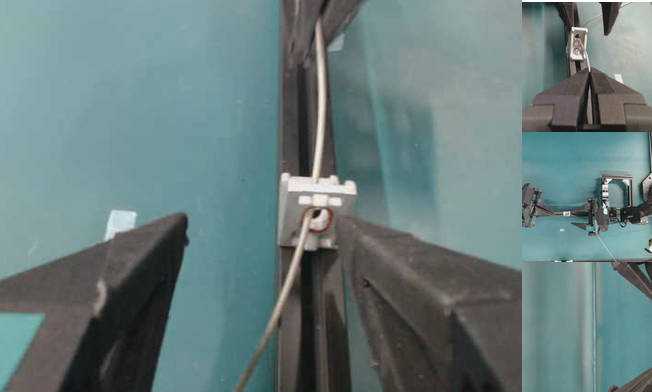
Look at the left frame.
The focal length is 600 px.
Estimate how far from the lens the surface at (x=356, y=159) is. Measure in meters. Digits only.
0.267
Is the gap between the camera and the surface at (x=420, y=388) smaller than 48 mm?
No.
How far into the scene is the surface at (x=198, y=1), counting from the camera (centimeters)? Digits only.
33.7
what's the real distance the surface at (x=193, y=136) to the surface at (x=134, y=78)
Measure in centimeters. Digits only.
4.9
